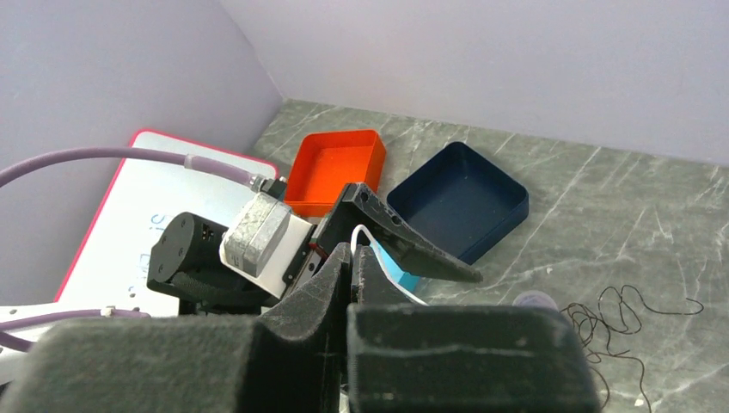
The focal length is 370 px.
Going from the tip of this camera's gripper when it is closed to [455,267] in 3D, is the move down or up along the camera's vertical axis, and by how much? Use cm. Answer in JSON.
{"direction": "down", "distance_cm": 3.0}

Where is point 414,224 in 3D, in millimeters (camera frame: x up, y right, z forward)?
(-36, 82, 700)

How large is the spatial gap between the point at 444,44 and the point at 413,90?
14.7 cm

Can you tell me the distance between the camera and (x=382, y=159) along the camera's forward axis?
0.80m

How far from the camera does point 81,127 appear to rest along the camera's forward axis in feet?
2.24

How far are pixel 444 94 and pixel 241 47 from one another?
0.53 metres

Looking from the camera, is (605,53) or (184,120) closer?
(605,53)

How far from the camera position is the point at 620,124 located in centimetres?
60.3

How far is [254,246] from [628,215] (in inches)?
23.30

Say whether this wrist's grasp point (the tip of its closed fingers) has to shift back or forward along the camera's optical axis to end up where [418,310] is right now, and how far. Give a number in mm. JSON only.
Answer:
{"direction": "back", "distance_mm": 115}

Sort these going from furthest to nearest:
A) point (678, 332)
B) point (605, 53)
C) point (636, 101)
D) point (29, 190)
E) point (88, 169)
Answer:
point (88, 169), point (29, 190), point (636, 101), point (605, 53), point (678, 332)

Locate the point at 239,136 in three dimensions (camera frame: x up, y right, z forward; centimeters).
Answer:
(17.9, -34.6, 97.8)

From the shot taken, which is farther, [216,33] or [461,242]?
[216,33]

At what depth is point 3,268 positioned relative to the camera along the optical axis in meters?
0.64

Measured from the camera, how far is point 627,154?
62.9cm

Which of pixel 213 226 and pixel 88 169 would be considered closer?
pixel 213 226

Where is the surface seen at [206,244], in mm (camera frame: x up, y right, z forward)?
(-30, -123, 277)

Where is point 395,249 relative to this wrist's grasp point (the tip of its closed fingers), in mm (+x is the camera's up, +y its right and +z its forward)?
(-17, 25, 153)

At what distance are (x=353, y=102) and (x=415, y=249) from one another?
2.274ft

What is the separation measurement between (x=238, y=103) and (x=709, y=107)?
3.052 feet

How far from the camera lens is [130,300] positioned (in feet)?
2.14

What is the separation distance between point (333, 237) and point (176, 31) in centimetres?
75.1

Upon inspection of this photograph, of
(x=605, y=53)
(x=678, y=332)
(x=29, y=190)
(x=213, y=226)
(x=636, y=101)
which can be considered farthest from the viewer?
(x=29, y=190)

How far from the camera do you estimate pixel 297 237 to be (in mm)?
256

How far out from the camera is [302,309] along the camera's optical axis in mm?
82

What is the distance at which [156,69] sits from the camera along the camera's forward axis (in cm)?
76.7

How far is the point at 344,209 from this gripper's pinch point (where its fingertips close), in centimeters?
13.5
